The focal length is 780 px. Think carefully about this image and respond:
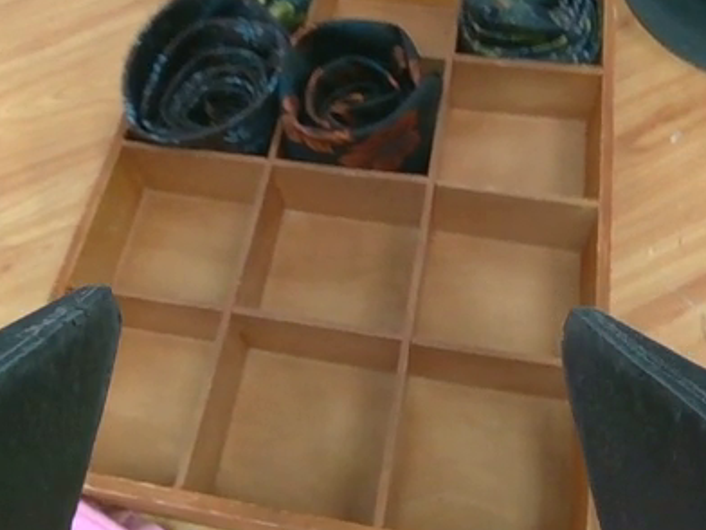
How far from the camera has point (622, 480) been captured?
11.8cm

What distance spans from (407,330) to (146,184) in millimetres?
181

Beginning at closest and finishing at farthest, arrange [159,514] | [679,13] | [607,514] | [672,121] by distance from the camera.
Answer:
[607,514] < [159,514] < [672,121] < [679,13]

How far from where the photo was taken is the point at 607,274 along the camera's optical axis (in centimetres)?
37.0

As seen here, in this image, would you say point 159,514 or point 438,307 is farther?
point 438,307

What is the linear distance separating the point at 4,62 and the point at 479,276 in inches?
13.56

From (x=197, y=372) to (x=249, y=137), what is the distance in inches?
4.86

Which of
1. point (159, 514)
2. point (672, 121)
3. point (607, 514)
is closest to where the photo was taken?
point (607, 514)

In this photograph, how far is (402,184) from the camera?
393mm

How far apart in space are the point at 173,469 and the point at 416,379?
0.126 m

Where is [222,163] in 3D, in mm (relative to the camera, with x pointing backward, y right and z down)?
(-414, -70, -55)

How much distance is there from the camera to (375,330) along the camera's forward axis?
366mm

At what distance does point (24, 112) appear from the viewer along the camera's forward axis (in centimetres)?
48.7

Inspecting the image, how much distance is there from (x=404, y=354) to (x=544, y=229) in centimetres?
10.6

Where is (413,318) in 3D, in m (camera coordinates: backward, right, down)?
(-0.367, 0.028, 0.024)

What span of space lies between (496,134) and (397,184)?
97 millimetres

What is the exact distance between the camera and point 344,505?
0.368 m

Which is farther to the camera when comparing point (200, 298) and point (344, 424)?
point (200, 298)

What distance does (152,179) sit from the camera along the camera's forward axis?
437 mm

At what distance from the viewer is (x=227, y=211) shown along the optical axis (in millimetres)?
442

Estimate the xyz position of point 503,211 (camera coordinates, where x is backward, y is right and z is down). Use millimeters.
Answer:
(-400, 77, -28)

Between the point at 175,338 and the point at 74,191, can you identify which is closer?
the point at 175,338

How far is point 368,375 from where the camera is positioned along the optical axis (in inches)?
15.44
